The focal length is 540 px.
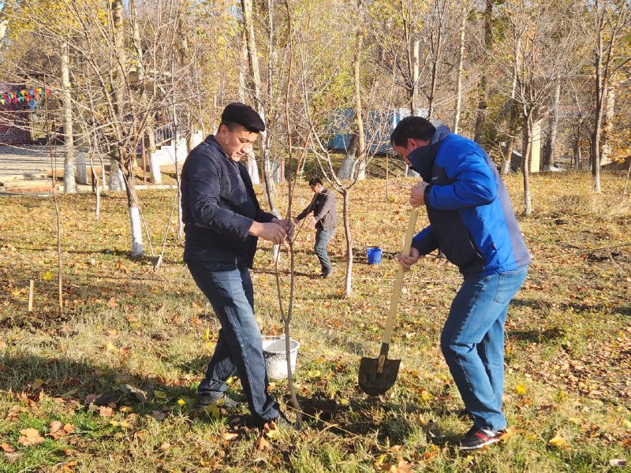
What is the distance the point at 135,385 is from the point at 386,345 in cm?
184

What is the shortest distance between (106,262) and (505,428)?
7.89 metres

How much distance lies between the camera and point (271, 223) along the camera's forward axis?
114 inches

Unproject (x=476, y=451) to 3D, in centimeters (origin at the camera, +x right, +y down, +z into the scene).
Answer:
(86, 115, 292)

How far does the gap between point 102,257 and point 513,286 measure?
8332 mm

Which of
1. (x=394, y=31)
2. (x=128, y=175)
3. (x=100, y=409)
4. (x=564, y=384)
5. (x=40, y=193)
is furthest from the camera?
(x=40, y=193)

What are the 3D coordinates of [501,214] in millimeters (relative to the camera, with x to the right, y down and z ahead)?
(979, -114, 2869)

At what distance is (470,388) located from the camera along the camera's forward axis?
2.86m

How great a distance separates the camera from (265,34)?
891 cm

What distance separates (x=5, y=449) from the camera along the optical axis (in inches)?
118

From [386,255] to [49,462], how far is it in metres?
8.77

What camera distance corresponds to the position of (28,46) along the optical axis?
22438mm

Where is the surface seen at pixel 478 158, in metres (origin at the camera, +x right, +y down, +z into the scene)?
(0.85, -0.41, 2.83)

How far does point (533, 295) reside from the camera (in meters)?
8.51

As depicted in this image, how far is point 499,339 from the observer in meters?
3.16

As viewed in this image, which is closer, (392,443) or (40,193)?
(392,443)

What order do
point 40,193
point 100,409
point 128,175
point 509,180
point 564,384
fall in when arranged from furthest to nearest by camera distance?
point 509,180 → point 40,193 → point 128,175 → point 564,384 → point 100,409

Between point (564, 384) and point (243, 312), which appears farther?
point (564, 384)

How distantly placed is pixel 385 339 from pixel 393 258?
766 cm

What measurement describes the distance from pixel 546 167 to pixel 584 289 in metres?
20.8

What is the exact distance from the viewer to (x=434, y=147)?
300 centimetres

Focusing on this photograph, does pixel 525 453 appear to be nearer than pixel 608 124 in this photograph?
Yes

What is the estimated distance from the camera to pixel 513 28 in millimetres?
13430
